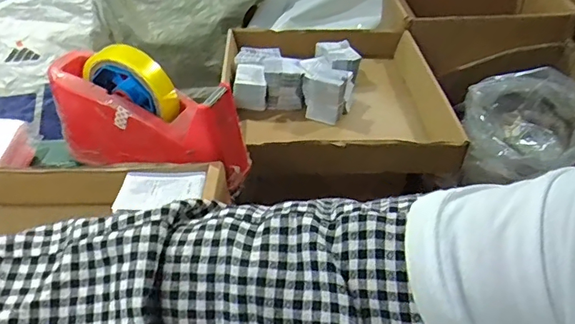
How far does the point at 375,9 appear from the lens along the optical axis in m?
1.403

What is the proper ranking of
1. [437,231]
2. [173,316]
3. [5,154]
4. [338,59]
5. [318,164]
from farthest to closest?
[338,59]
[318,164]
[5,154]
[173,316]
[437,231]

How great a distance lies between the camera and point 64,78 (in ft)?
1.571

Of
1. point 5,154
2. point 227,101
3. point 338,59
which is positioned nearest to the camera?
point 227,101

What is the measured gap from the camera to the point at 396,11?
984 millimetres

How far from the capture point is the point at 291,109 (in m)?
0.855

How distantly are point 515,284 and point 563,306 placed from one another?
19 millimetres

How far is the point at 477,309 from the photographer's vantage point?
0.213m

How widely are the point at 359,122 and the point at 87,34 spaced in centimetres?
75.8

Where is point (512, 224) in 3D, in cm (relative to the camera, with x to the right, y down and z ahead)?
(9.7, 2.7, 21.2)

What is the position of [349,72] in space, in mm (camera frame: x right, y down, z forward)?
(104, -152, 833)

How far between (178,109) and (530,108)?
688mm

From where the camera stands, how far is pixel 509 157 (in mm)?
793

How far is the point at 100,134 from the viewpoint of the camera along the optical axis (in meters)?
0.484

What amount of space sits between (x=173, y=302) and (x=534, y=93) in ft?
2.629

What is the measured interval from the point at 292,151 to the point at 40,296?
467mm

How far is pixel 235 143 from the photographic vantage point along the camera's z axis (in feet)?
1.544

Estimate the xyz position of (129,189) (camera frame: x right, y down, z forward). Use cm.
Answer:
(-13.9, 2.4, 43.2)

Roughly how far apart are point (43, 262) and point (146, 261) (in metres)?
0.069

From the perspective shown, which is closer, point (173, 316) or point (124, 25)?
point (173, 316)

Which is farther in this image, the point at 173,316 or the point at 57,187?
the point at 57,187

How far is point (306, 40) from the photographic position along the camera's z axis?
37.55 inches

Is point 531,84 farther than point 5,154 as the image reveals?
Yes
